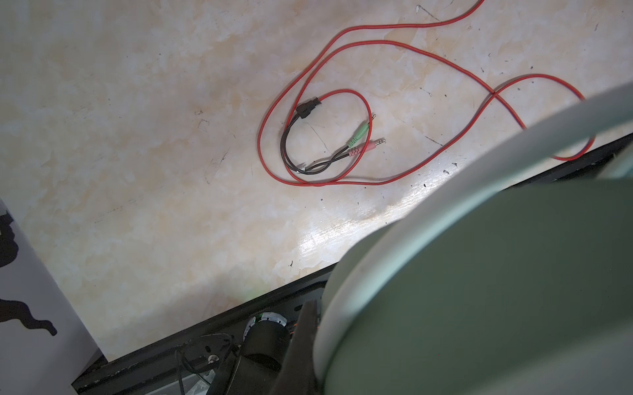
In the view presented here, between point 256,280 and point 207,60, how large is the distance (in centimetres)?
27.3

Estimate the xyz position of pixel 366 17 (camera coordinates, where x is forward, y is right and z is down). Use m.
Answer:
(0.259, 0.055, -0.186)

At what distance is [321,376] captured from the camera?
0.06 meters

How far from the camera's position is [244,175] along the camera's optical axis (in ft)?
0.94

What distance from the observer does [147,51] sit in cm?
26.4

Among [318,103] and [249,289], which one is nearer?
[318,103]

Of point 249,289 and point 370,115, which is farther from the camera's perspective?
point 249,289

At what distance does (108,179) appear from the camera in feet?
0.94

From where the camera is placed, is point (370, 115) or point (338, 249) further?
point (338, 249)

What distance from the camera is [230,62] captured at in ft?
0.87

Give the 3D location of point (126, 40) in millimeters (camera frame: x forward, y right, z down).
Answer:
(262, -230, -163)

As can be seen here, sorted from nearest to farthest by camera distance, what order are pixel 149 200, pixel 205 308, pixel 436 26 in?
pixel 436 26
pixel 149 200
pixel 205 308

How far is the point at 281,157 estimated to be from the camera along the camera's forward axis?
11.18 inches

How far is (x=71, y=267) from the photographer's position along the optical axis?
1.007ft

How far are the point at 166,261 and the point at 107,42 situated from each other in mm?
264

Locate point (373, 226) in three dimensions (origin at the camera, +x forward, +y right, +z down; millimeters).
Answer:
(300, 73, 48)

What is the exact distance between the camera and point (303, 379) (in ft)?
0.19

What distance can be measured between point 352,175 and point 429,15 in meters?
0.20

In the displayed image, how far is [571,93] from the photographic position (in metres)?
0.27

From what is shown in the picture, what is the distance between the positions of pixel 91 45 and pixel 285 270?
350 millimetres

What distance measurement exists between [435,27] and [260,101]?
22.3 centimetres

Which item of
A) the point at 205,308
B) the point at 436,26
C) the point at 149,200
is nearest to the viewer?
the point at 436,26

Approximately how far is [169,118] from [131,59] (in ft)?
0.24
